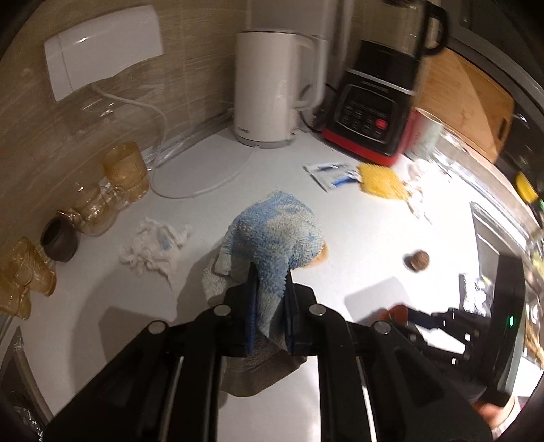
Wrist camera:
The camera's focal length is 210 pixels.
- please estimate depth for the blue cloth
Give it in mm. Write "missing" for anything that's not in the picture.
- 117 mm
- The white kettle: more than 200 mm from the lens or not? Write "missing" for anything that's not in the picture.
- yes
